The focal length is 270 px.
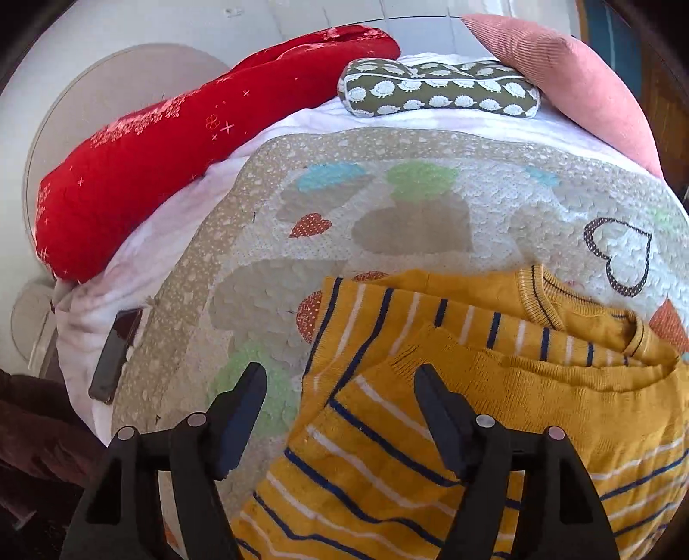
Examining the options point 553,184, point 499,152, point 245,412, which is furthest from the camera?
point 499,152

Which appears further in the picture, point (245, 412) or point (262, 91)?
point (262, 91)

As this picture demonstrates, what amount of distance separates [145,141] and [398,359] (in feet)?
1.93

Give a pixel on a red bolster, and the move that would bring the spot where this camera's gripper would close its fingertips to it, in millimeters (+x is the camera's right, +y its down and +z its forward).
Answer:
(181, 142), offset (-323, -351, 272)

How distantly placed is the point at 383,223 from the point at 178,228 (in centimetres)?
36.3

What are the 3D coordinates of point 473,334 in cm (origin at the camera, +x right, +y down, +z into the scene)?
(9.1, 2.5, 16.4)

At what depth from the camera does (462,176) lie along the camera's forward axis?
0.27m

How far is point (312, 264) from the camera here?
26.5cm

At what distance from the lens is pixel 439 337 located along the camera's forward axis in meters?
0.16

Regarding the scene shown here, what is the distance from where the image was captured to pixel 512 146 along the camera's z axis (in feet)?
0.93

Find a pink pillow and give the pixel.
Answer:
(573,82)

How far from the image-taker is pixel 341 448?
5.38 inches

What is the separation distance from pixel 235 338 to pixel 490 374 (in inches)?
8.70

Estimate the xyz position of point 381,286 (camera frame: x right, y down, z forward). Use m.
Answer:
(0.031, -0.008, 0.198)

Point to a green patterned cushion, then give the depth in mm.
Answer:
[439,91], 347 mm

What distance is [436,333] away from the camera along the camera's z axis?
0.16 metres

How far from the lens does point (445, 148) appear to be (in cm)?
30.3

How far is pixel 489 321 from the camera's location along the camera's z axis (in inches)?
6.43

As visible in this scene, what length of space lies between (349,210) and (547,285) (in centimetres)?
22.3

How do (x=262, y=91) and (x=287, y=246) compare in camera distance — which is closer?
(x=287, y=246)
